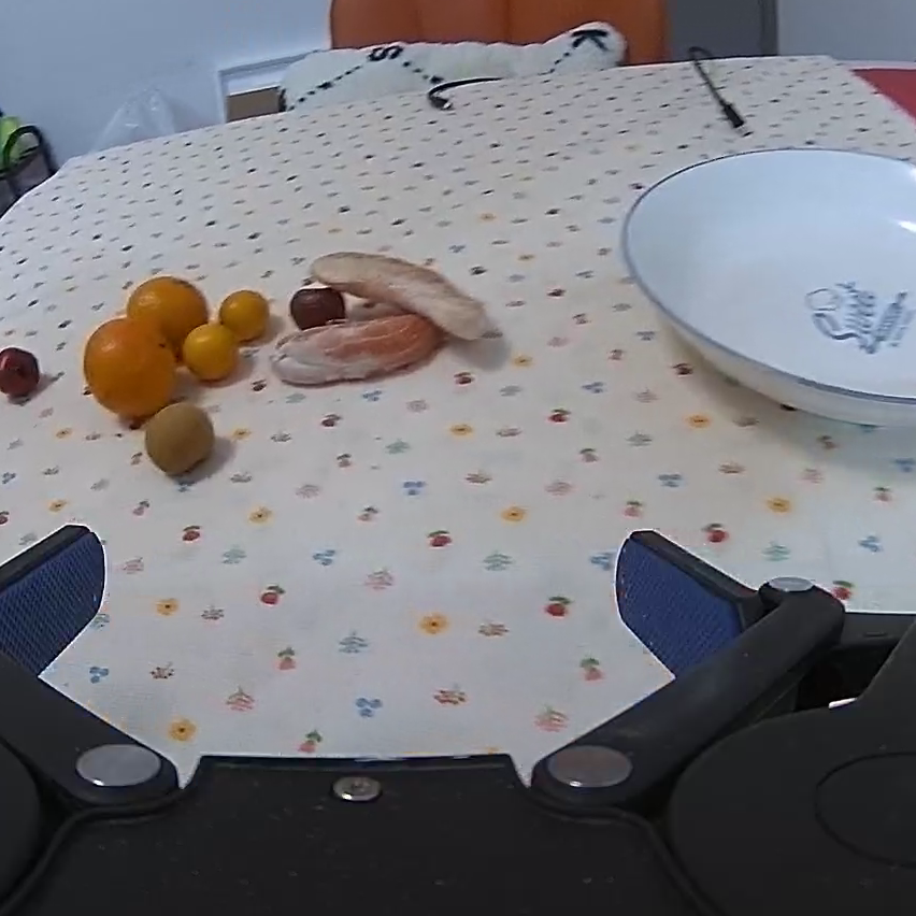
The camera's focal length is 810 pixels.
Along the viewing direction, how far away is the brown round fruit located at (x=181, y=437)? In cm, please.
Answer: 29.8 centimeters
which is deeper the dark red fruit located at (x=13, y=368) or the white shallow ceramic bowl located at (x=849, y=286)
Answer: the dark red fruit
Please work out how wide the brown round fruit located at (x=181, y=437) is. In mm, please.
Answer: 28 millimeters
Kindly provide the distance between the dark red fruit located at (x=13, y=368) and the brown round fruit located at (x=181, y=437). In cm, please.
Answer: 12.5 centimeters
